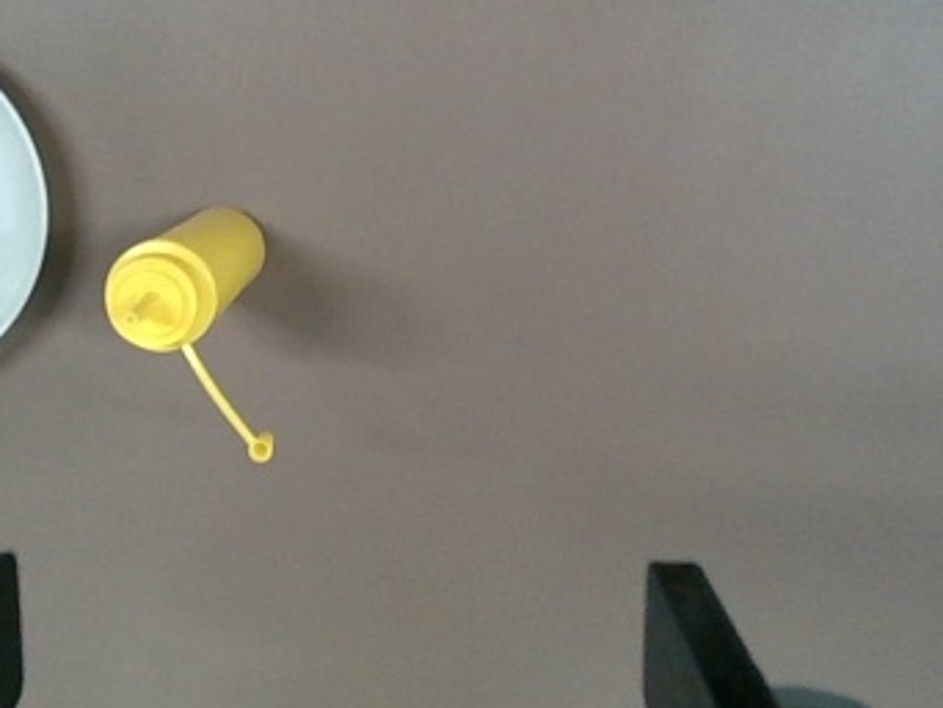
* **left or right from the jaws to the yellow squeeze bottle near x=175, y=282:** Left.
* **the yellow squeeze bottle near x=175, y=282 along-axis offset from fingertips:** 28 cm.
